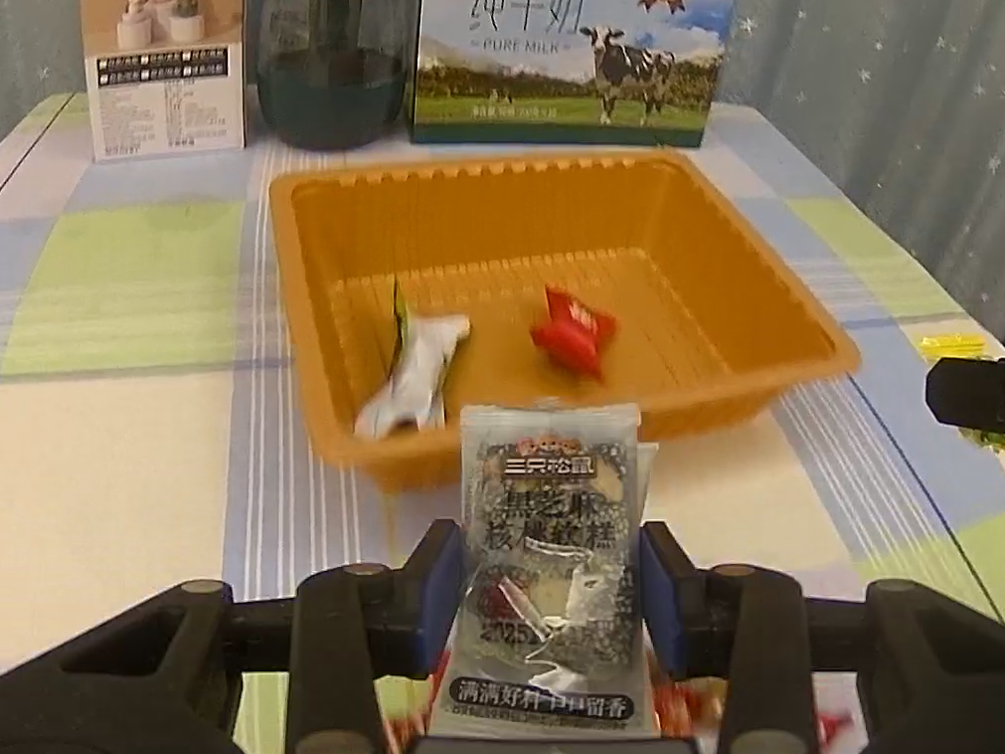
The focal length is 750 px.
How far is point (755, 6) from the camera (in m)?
0.782
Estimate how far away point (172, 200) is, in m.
0.484
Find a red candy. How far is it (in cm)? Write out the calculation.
Pixel: (574, 331)
Edges: (562, 365), (584, 304)
Size in pixels = sqrt((584 - 562)^2 + (365 - 304)^2) = 65 px
Actual size ≈ 3.7 cm
Distance = focal length * actual size / size in pixels = 750 * 3.7 / 65 = 42.7 cm
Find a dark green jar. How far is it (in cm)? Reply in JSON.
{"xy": [331, 57], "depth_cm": 52.2}
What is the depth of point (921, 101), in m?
1.002
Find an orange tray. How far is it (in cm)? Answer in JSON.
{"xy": [718, 331], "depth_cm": 44.2}
